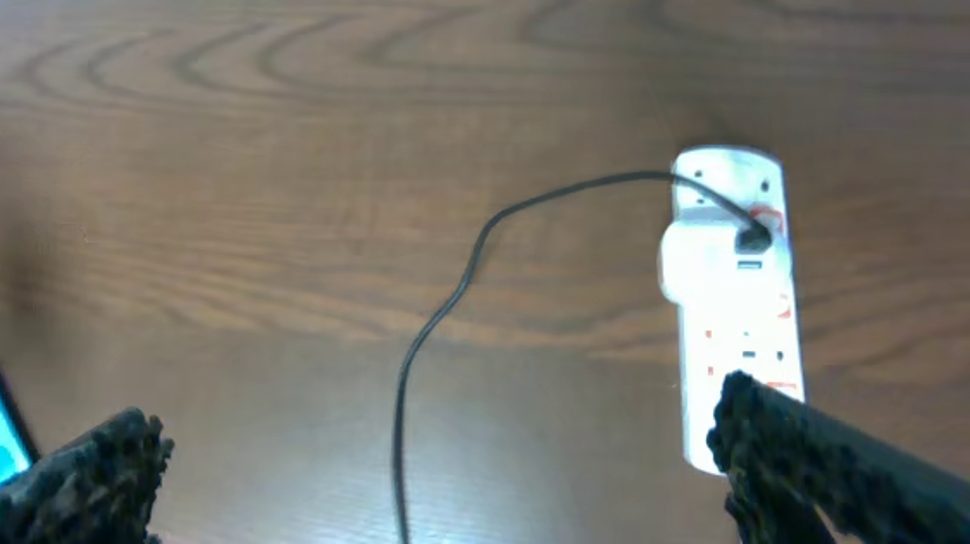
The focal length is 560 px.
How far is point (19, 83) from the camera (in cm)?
59.3
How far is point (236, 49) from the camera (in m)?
0.530
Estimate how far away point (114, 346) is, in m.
0.483
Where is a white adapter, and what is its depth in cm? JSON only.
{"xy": [726, 284], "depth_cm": 32.5}
